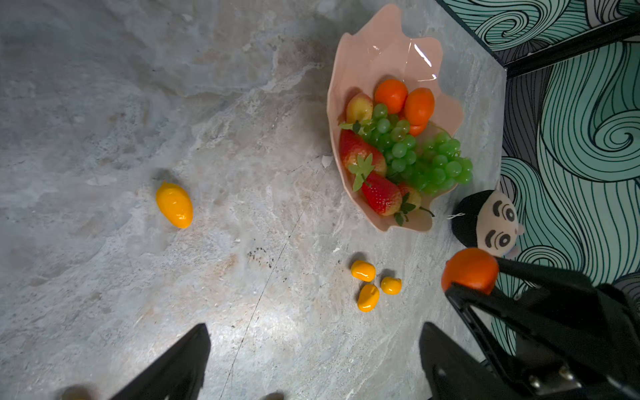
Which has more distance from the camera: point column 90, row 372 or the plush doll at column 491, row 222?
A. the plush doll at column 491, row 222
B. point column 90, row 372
A
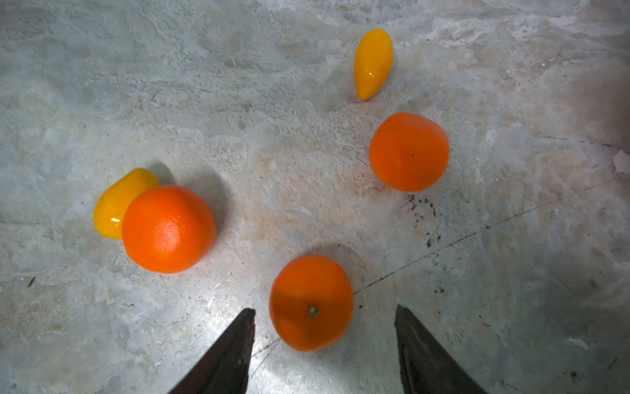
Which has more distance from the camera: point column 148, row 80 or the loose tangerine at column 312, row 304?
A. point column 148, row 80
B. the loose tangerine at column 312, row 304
A
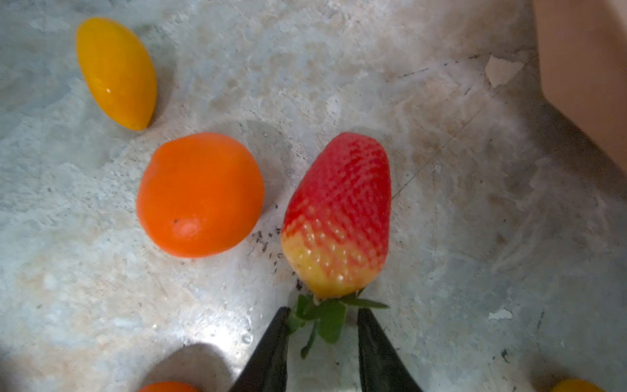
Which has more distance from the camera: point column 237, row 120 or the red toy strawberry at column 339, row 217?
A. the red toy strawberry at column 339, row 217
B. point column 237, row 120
B
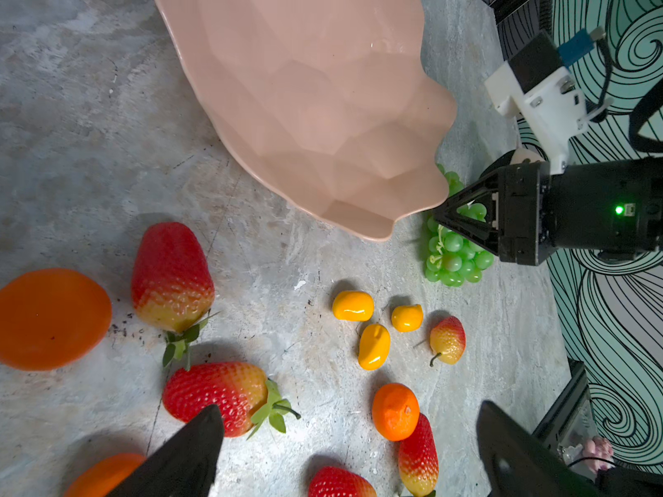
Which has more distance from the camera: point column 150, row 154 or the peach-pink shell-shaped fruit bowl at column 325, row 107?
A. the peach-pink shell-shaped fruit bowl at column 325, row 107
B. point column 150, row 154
A
